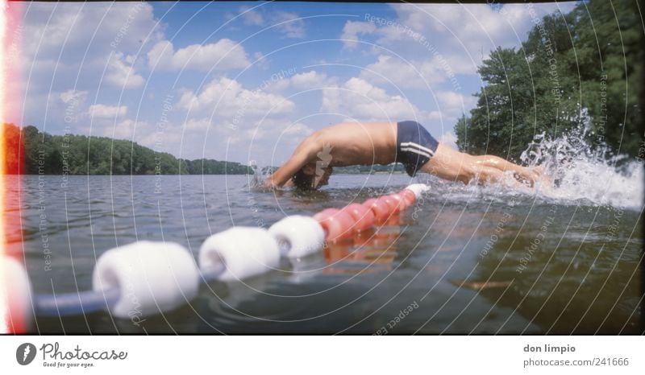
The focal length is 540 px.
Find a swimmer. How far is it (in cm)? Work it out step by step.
Position in the image: (388, 152)
Edges: (293, 152), (540, 166)
Size in pixels = sqrt((540 - 293)^2 + (166 - 152)^2) = 247 px
True size ≈ 155.0 cm
Depth = focal length * true size / size in pixels = 540 * 155.0 / 247 = 338.9 cm
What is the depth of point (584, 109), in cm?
292.0
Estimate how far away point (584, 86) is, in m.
2.915
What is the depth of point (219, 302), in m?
2.538
